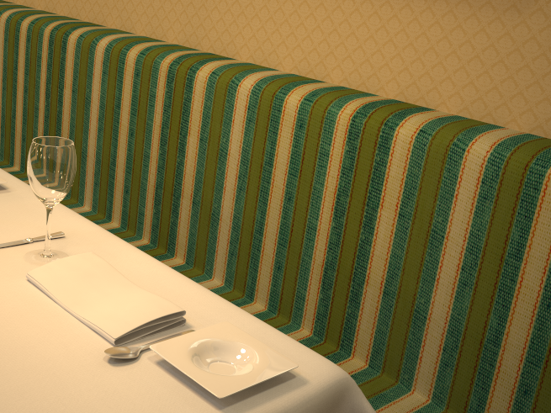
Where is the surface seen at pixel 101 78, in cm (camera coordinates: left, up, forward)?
(64, 47, 269)

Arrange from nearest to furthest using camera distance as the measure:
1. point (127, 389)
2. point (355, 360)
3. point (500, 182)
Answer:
point (127, 389)
point (500, 182)
point (355, 360)

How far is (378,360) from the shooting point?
199 cm

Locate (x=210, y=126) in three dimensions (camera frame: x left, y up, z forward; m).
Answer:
(0.20, 0.25, 2.31)

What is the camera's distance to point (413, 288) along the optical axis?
1.88 m

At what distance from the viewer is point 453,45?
192 centimetres

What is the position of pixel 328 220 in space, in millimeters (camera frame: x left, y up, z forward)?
(-142, -38, 2038)

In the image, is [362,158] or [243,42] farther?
[243,42]

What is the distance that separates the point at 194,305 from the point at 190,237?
1.17 meters

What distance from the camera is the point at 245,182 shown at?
2241 mm

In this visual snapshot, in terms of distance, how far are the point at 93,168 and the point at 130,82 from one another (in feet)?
1.35

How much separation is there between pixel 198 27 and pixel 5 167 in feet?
3.97

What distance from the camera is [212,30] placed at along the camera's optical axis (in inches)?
99.2

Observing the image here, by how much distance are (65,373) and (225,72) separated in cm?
141

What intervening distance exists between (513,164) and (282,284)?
0.79m

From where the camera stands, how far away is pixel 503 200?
169 cm

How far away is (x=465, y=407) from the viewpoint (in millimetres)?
1825

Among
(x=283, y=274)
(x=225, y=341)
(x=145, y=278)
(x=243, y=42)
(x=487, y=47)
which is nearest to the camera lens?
(x=225, y=341)

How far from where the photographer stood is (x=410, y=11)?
1989 millimetres

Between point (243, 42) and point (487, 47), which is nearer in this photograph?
point (487, 47)

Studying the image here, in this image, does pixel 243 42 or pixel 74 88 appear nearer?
pixel 243 42

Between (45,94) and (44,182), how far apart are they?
1797mm

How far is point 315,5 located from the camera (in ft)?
7.23
